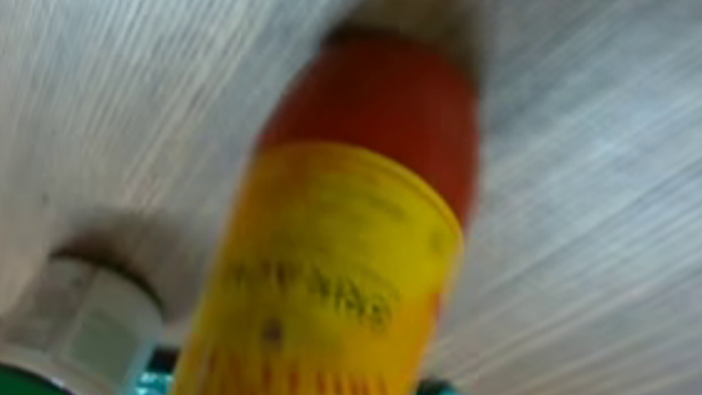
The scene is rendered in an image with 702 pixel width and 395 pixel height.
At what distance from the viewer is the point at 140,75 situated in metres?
0.27

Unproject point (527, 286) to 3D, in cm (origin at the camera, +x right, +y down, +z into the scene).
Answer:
(6.4, 3.2, 30.3)

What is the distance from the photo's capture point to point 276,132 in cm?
21.4

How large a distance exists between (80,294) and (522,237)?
0.20 meters

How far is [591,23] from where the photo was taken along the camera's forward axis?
0.21 metres

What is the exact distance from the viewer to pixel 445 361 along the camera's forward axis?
1.173ft

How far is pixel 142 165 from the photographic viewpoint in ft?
1.02

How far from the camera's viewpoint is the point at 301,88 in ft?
0.73

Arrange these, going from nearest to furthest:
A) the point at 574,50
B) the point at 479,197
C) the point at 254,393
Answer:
1. the point at 254,393
2. the point at 574,50
3. the point at 479,197

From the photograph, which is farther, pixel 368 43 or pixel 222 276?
pixel 368 43

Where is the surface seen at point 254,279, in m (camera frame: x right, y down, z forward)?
(-0.023, 0.019, 0.190)

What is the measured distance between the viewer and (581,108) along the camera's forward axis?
23.3 cm

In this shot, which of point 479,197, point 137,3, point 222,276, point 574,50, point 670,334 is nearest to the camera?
point 222,276

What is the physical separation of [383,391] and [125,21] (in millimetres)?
146

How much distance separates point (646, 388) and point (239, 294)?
0.20 m

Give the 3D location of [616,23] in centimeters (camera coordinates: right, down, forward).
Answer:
(6.9, -4.5, 20.8)

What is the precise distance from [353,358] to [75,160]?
0.19 metres

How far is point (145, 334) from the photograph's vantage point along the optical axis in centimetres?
37.4

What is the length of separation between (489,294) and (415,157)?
122mm

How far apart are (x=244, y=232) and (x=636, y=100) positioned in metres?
0.11

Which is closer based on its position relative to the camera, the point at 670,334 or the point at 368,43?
the point at 368,43

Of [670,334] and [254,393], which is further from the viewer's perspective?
[670,334]

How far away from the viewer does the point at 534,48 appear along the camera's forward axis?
0.22 metres
